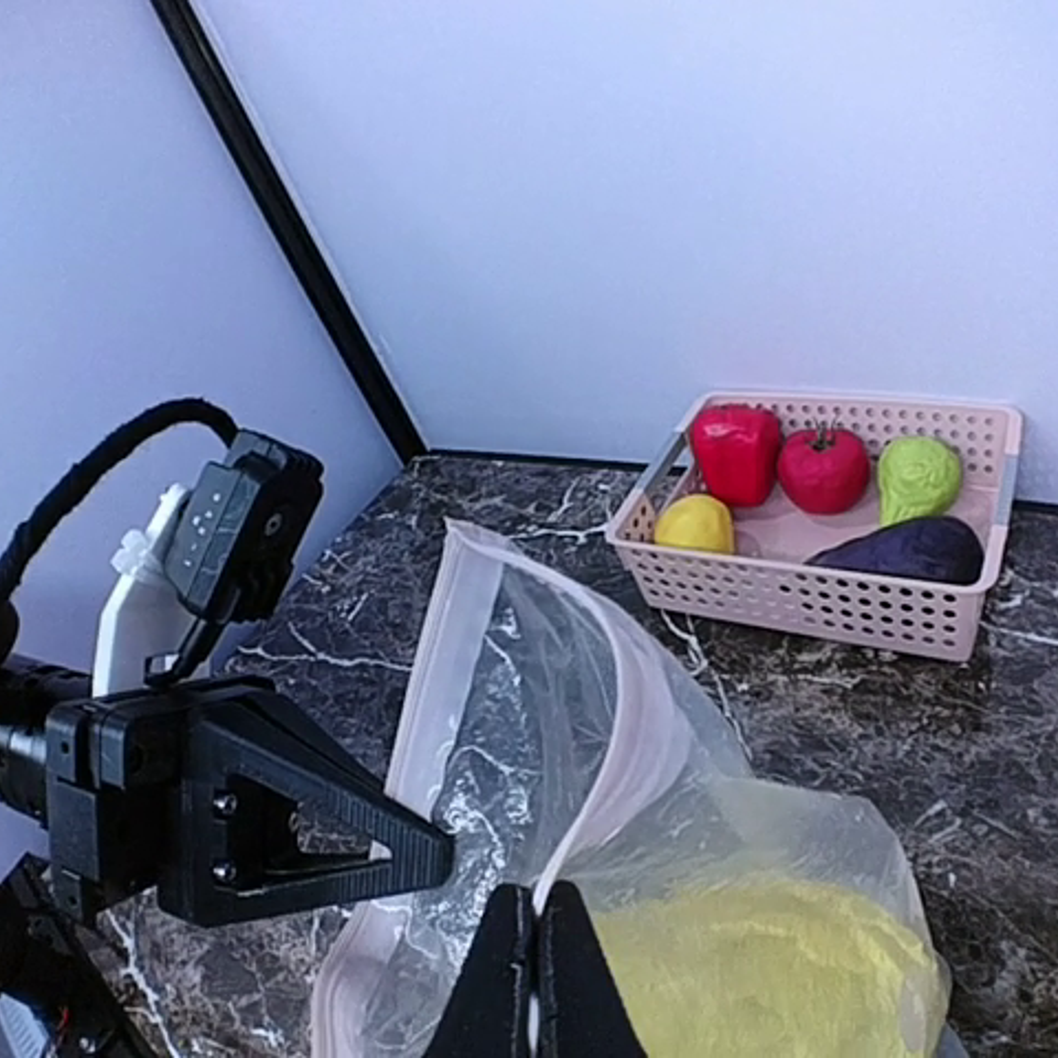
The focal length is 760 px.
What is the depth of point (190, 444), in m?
0.797
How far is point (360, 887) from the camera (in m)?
0.189
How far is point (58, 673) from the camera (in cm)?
22.4
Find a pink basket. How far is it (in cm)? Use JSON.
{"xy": [761, 585], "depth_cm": 51.9}
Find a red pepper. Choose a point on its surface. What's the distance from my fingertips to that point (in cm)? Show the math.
Where the fingertips would meet: at (535, 913), depth ≈ 9.4 cm
Red pepper: at (737, 439), depth ≈ 61.7 cm
Ahead = object depth - fingertip depth = 61.7 - 9.4 = 52.3 cm
Right of the fingertips ≈ 17.2 cm
Down from the fingertips ≈ -12.8 cm
Total distance = sqrt(ahead^2 + right^2 + down^2) = sqrt(52.3^2 + 17.2^2 + (-12.8)^2) = 56.5 cm
